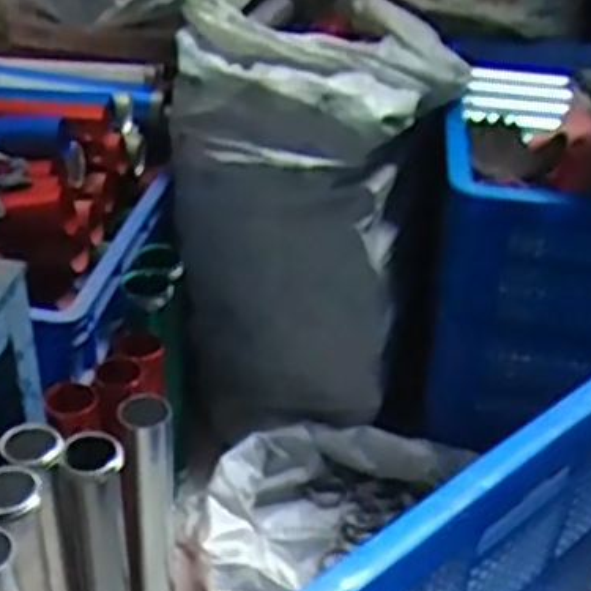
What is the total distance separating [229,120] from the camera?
1.178 meters

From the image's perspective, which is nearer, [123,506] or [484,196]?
[123,506]

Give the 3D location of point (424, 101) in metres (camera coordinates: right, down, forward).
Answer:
(0.159, -0.239, 1.185)

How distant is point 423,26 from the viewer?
4.252ft

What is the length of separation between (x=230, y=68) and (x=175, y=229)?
22.2 cm

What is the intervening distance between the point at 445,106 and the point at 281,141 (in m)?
0.227

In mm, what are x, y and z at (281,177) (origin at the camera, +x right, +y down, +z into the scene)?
(-18, -146, 1175)

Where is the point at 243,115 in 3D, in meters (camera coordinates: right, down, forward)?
(-0.064, -0.221, 1.169)

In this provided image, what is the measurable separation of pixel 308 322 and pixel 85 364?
1.063 feet

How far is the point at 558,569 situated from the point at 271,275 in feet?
1.694

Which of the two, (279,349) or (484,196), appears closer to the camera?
(484,196)

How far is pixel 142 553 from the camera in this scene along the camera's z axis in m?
1.016

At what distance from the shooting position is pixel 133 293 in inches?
43.25

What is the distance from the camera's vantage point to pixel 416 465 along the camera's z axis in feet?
4.060

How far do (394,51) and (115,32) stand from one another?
1.387ft

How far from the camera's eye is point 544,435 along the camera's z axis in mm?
744

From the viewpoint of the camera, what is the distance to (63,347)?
999 millimetres

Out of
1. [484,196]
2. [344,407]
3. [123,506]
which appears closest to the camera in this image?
[123,506]

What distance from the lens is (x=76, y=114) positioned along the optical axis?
1.174 m

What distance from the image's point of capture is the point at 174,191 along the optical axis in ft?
4.104

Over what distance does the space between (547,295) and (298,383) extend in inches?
14.54

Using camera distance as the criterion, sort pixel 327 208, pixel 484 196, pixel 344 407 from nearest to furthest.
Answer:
1. pixel 484 196
2. pixel 327 208
3. pixel 344 407

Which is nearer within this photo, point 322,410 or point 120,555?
point 120,555
